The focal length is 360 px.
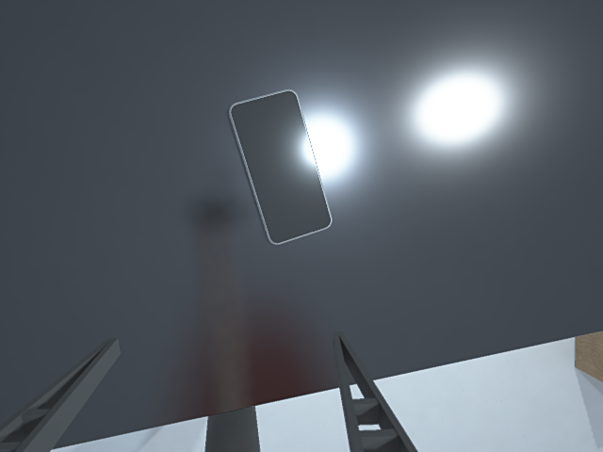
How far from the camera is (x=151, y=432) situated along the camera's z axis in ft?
3.29

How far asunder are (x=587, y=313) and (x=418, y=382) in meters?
0.78

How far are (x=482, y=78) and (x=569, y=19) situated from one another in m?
0.13

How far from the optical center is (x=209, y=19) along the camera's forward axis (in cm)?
34.1

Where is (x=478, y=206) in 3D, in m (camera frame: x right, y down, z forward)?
(0.206, -0.023, 0.423)

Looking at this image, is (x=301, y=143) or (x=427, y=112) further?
(x=427, y=112)

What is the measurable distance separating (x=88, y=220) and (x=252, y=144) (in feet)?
0.56

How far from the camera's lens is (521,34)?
1.330 ft

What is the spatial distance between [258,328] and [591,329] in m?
0.44

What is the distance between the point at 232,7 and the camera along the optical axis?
13.54 inches

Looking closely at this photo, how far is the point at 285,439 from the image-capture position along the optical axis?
108.7 cm

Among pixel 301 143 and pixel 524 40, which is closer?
pixel 301 143

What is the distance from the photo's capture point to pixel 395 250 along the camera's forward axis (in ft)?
1.34

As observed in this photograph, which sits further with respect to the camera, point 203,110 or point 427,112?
point 427,112

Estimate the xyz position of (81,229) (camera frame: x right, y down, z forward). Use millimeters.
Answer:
(-209, 3, 344)

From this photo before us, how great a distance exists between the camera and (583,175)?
446 millimetres

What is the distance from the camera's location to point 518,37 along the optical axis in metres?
0.41
